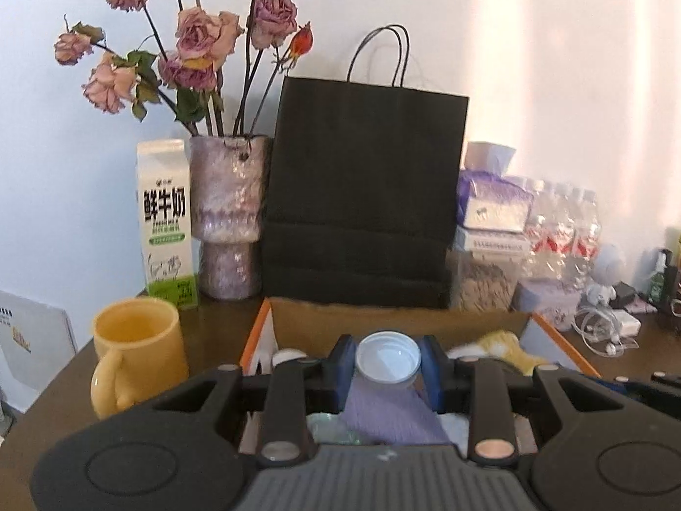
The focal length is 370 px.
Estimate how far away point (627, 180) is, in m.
0.63
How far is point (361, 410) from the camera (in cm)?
25.7
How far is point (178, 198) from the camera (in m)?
0.42
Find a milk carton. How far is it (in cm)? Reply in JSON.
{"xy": [164, 226], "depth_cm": 41.7}
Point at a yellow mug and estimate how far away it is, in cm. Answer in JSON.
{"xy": [135, 354], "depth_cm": 25.5}
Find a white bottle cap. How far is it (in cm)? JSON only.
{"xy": [388, 361], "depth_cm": 13.8}
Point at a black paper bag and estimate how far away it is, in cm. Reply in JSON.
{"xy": [365, 202], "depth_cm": 48.9}
